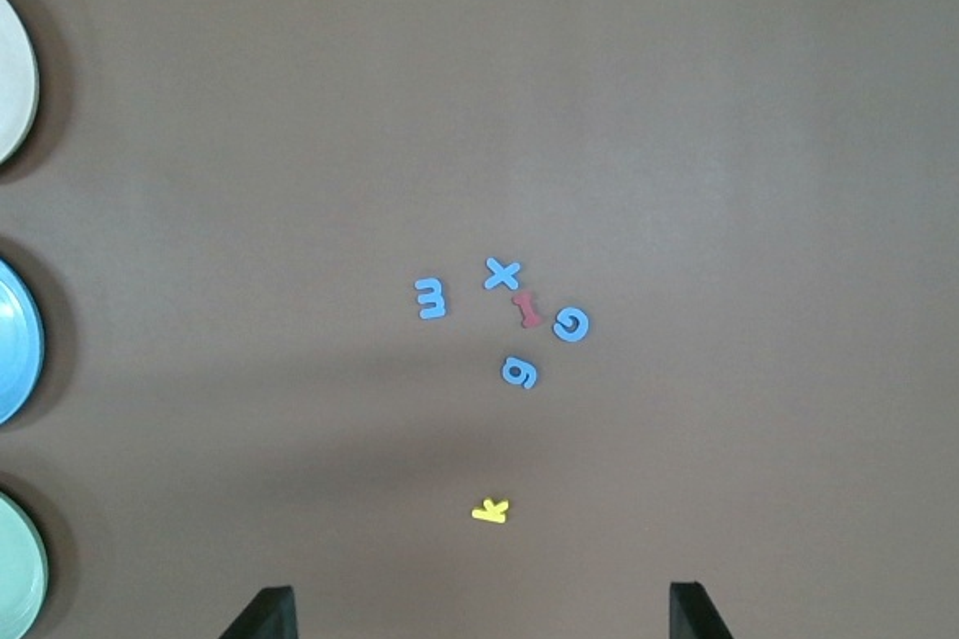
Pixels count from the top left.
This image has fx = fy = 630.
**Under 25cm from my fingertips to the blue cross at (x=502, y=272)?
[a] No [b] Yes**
[a]

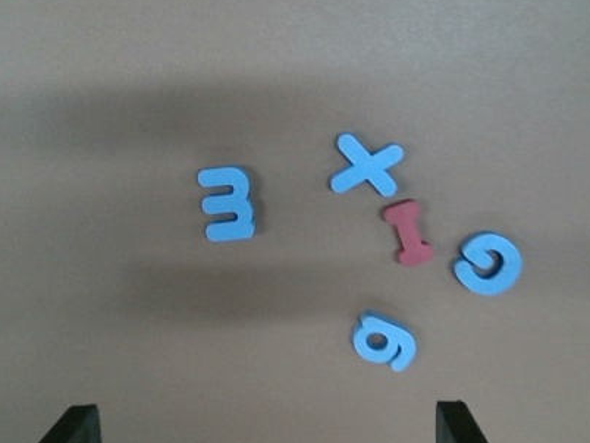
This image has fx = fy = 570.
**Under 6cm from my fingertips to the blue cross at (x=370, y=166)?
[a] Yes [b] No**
[b]

